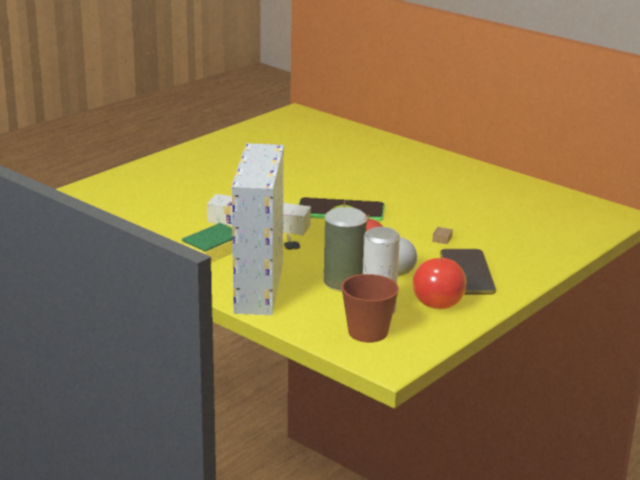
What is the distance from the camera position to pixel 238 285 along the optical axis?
1828 millimetres

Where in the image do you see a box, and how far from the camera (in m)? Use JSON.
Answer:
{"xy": [257, 229], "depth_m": 1.785}

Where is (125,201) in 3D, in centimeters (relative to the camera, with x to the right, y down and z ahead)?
(-35.8, -7.1, 222.1)

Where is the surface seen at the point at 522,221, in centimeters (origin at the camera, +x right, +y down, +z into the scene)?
(36.6, -3.3, 217.7)

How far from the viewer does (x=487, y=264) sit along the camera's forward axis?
2.002 meters

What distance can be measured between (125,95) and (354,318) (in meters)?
3.896

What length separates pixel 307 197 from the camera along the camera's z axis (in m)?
2.234

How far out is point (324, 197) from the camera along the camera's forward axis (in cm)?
225.6

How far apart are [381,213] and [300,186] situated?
0.659ft

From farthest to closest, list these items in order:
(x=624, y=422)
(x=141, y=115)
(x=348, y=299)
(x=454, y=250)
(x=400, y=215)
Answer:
1. (x=141, y=115)
2. (x=624, y=422)
3. (x=400, y=215)
4. (x=454, y=250)
5. (x=348, y=299)

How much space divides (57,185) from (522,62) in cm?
267.1

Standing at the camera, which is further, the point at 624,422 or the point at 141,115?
the point at 141,115

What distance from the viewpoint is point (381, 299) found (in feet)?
5.708

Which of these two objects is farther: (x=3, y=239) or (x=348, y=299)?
(x=348, y=299)

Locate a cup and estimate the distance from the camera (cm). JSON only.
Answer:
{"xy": [369, 306], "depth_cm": 174.1}

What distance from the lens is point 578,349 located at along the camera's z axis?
242.6 cm

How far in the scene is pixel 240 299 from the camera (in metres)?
1.838

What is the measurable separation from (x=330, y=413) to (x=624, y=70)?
1225 mm

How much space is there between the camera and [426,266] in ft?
6.072
